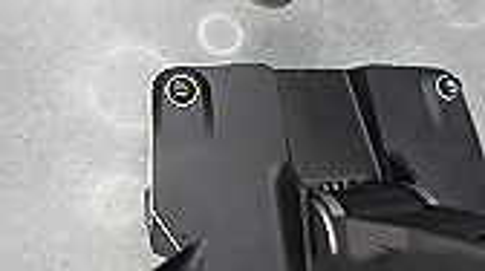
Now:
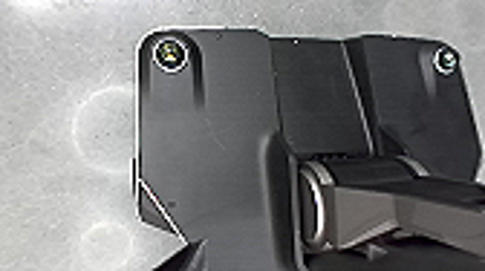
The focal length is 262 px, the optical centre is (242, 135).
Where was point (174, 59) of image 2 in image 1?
[186, 94]
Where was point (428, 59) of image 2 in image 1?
[430, 86]
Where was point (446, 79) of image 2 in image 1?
[448, 105]
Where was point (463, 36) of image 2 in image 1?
[462, 62]
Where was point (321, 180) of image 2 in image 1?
[333, 212]
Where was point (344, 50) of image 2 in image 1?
[347, 78]
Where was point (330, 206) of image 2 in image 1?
[342, 237]
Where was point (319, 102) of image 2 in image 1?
[325, 130]
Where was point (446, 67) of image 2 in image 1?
[448, 93]
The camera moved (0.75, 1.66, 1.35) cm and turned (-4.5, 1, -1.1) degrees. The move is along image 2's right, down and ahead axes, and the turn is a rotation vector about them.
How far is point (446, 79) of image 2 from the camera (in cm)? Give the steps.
Match in image 1: (448, 105)
Lens distortion: small
With the camera's turn undone = (448, 105) rotated by (4.5, -1, 1.1) degrees = (444, 88)
Parallax in y = 88 - 79 = 9 px, too small to triangulate
Depth: about 53.8 cm
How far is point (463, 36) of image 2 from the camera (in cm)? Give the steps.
Match in image 1: (462, 62)
Lens distortion: small
With the camera's turn undone = (462, 62) rotated by (4.5, -1, 1.1) degrees = (461, 45)
Parallax in y = 45 - 36 = 9 px, too small to triangulate
Depth: about 92.8 cm
